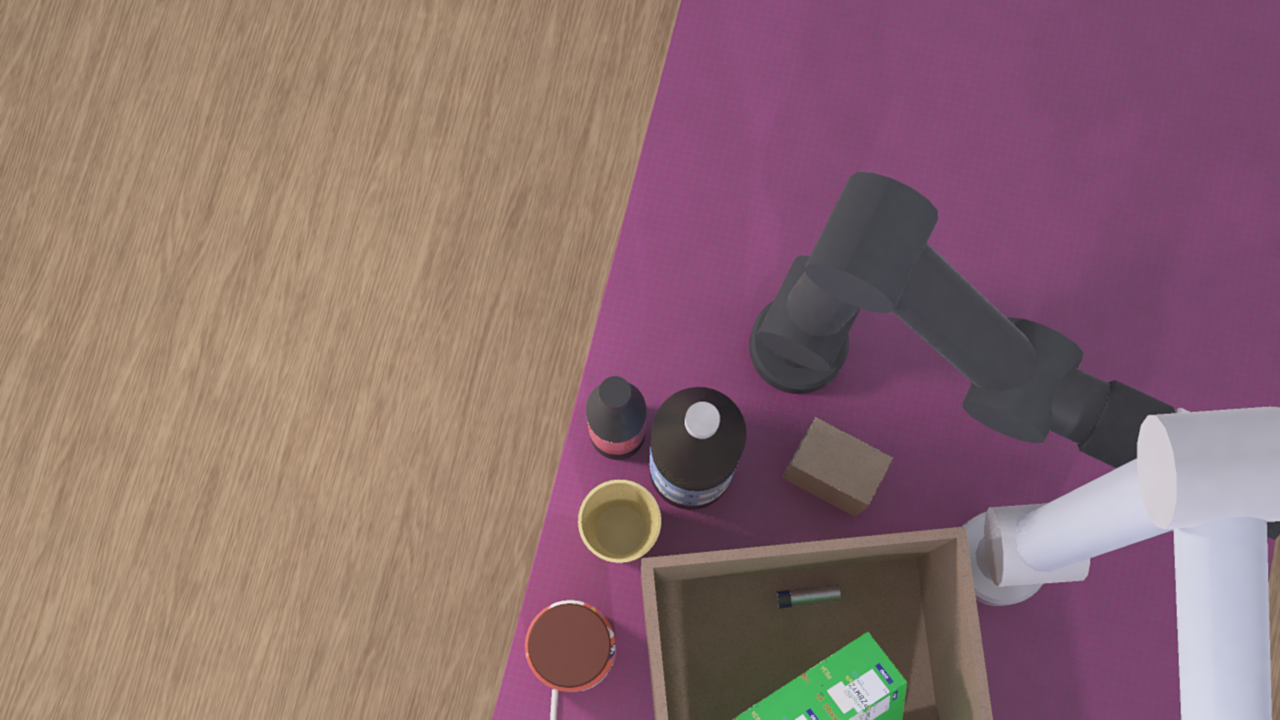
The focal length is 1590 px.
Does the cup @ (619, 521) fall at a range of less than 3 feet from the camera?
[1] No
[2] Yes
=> [1] No
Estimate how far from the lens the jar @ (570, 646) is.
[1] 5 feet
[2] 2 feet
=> [1] 5 feet
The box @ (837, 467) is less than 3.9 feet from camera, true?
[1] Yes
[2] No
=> [2] No
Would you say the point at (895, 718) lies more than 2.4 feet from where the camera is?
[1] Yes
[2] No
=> [1] Yes
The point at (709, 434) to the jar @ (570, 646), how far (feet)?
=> 1 foot.
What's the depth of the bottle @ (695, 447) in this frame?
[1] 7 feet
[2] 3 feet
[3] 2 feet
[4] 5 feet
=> [4] 5 feet
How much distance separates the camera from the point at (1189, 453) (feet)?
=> 3 feet.
